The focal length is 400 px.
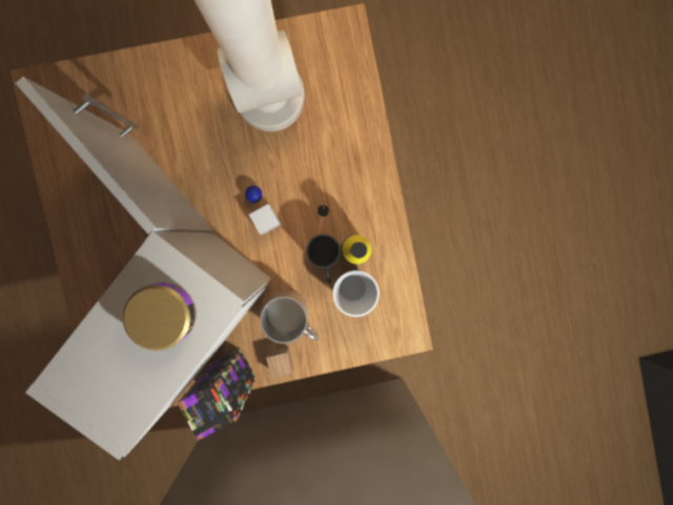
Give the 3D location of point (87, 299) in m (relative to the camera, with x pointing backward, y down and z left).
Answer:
(-0.828, 0.098, 0.520)

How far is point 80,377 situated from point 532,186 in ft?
5.076

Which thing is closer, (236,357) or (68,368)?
(68,368)

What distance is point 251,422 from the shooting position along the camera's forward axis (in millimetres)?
1427

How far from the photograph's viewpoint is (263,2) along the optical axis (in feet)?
1.441

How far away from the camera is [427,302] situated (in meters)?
1.535

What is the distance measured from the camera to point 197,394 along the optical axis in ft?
2.129

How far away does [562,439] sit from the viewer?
158.0cm

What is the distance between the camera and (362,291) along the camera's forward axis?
847mm

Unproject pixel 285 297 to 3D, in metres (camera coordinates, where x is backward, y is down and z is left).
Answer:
(-0.759, 0.086, 0.098)

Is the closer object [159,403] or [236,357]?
[159,403]

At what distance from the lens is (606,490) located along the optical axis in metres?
1.597

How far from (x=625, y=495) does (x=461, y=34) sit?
6.351 feet

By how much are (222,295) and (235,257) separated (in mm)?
238

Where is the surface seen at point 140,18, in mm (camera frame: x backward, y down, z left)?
(-1449, -855, 717)

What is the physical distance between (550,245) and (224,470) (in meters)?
1.390

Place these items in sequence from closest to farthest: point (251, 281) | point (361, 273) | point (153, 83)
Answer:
point (251, 281), point (361, 273), point (153, 83)

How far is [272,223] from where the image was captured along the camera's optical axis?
0.793 metres

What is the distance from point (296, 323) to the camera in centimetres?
84.4

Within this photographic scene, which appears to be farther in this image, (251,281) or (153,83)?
(153,83)

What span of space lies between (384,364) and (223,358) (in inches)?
33.30

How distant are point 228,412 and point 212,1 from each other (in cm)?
57.7

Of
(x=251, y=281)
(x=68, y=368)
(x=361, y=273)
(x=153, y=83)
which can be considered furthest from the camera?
(x=153, y=83)
